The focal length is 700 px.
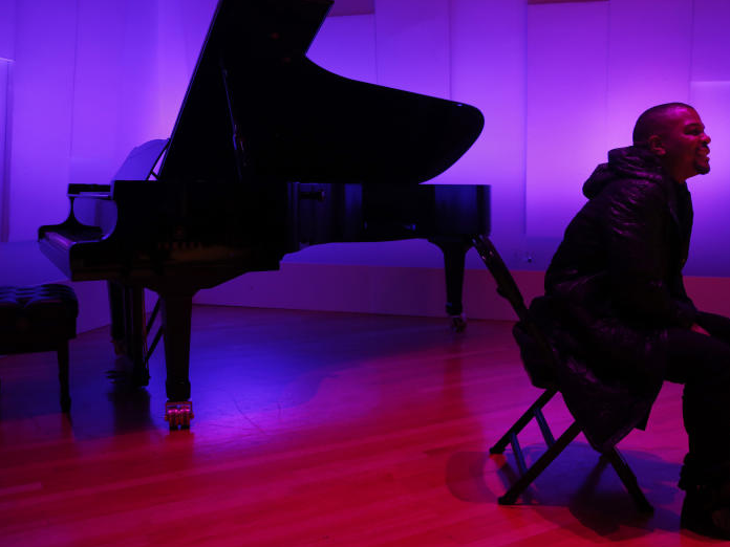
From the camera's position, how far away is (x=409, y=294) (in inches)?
212

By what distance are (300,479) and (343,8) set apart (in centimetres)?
408

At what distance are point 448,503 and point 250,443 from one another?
2.87ft

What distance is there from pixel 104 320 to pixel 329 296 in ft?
5.48

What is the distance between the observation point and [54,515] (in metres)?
2.09

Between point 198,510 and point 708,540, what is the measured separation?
56.9 inches

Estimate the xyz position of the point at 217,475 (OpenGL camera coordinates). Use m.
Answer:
(-0.50, -0.68, -2.38)

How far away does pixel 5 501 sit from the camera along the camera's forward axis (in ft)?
7.15

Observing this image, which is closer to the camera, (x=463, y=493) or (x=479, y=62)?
(x=463, y=493)

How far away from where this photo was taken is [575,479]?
2.30 meters

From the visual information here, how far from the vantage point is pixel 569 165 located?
16.3 ft

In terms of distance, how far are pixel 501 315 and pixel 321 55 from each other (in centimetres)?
244

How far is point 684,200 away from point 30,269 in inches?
151

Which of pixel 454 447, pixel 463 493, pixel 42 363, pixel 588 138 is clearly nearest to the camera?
pixel 463 493

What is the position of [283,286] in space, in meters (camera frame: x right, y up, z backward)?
(-0.65, -0.10, -5.65)

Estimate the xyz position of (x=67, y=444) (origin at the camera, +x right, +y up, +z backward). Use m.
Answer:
(-1.12, -0.64, -2.67)

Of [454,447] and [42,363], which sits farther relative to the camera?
[42,363]

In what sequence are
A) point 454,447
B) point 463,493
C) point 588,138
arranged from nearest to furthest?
1. point 463,493
2. point 454,447
3. point 588,138

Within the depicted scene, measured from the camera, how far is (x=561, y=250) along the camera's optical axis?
2.07 meters

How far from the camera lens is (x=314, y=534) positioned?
194cm

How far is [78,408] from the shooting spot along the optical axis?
122 inches

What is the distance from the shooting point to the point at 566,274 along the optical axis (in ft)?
6.60

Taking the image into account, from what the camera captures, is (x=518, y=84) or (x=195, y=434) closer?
(x=195, y=434)
